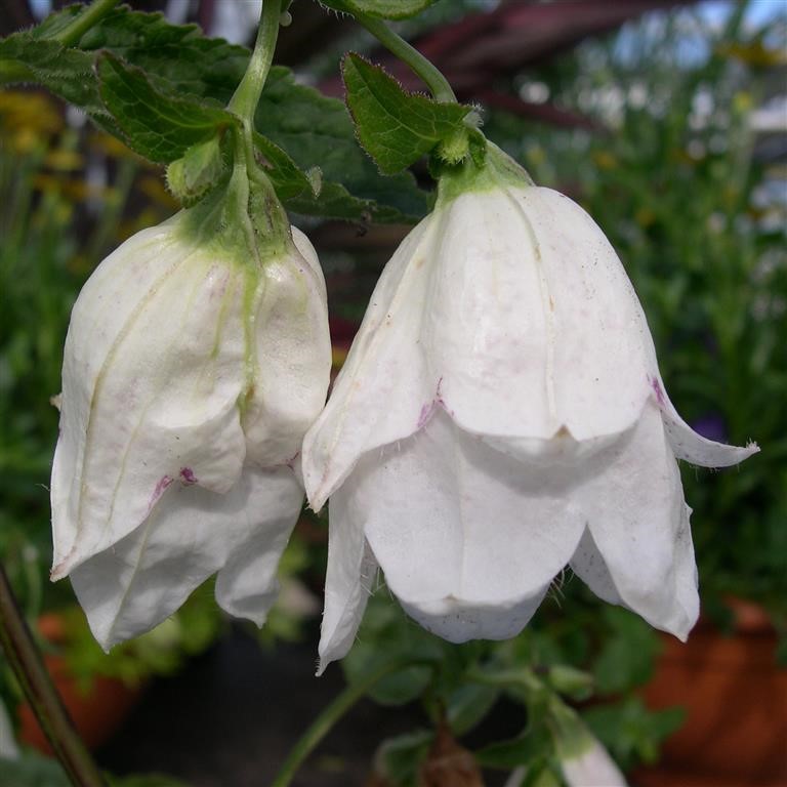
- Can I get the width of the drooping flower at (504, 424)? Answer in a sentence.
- The drooping flower at (504, 424) is approximately 48 mm in width.
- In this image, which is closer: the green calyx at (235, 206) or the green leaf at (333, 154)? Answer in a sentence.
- Out of the green calyx at (235, 206) and the green leaf at (333, 154), closest to the camera is the green calyx.
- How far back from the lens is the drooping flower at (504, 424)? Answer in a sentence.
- From the viewpoint of this photo, the drooping flower at (504, 424) is 138 mm away.
